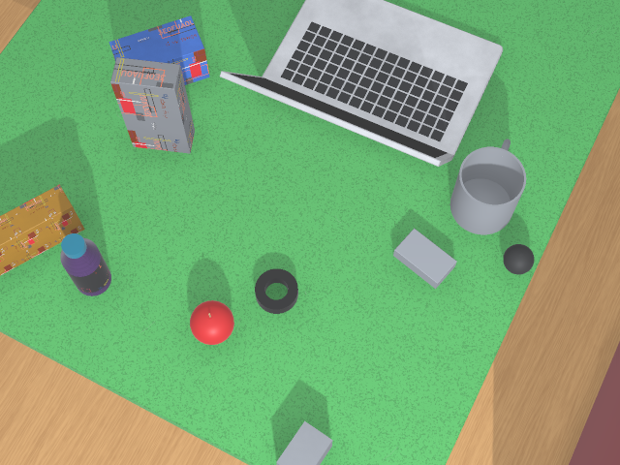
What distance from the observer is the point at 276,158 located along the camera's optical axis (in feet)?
4.80

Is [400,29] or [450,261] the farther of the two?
[400,29]

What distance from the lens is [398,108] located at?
4.860 feet

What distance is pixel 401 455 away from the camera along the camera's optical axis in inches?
50.90

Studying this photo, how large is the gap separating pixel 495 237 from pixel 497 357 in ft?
2.46

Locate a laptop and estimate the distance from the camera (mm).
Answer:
(381, 74), 1505 mm

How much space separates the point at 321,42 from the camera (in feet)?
5.01

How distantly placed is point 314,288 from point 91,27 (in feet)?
1.84

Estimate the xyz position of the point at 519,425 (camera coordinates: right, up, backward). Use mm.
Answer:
(436, -401, -2046)

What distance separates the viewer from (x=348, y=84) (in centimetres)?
149.8

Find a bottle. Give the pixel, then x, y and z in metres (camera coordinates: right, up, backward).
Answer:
(84,264), at (-0.295, -0.042, -1.290)

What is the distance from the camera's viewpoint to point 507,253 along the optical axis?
136.9cm

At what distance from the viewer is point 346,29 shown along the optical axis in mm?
1538

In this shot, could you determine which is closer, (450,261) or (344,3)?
(450,261)

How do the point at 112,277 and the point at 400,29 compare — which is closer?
the point at 112,277

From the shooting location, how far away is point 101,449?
2029mm

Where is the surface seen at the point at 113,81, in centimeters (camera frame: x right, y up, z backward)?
(-25.9, 19.9, -130.2)

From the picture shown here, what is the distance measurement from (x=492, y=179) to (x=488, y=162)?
0.05 m

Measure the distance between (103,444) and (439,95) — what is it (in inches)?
41.23
